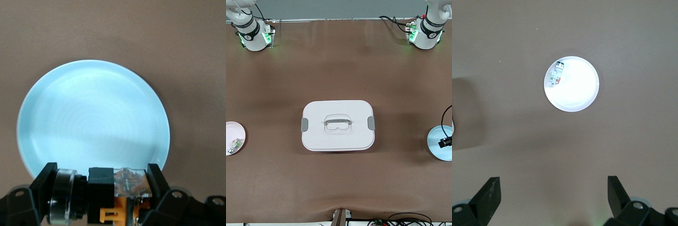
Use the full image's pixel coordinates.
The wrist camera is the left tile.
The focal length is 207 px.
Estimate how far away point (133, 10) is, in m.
0.236
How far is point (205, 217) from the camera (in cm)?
10.0
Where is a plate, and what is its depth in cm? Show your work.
Pixel: (92, 114)
Endpoints: (17, 123), (164, 110)
Size in pixels = √((164 - 17)² + (123 - 110)²) = 148 px
Physical size ≈ 17.7 cm
Depth = focal length × physical size / size in pixels = 207 × 17.7 / 148 = 24.8 cm
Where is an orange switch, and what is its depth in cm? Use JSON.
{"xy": [119, 191], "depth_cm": 12.7}
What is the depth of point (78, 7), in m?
0.240
